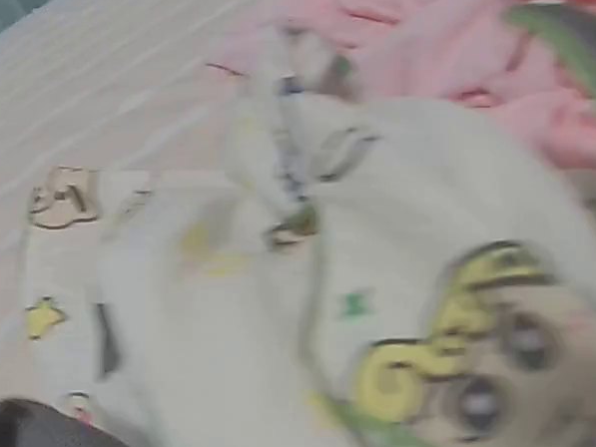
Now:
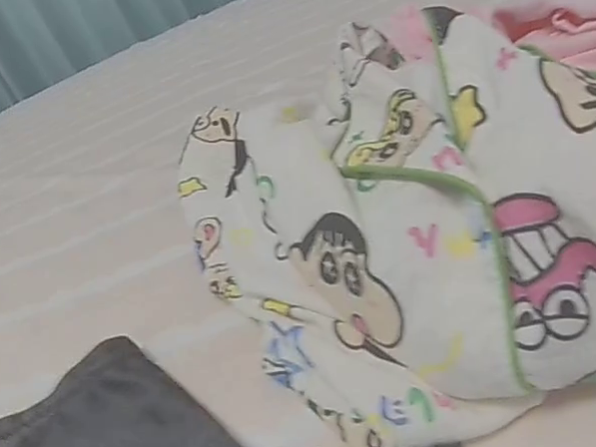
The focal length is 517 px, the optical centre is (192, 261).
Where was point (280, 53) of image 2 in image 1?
[135, 49]
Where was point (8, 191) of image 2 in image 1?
out of view
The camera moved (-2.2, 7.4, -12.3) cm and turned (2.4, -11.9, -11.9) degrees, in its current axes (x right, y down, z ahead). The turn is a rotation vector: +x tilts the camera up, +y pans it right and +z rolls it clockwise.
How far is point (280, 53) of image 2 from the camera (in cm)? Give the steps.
In image 1: (135, 49)
Lens distortion: too large to triangulate
Depth by eye ≈ 59.1 cm
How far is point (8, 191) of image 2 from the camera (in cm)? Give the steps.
In image 1: out of view, so can't triangulate
Depth by eye ≈ 62.4 cm
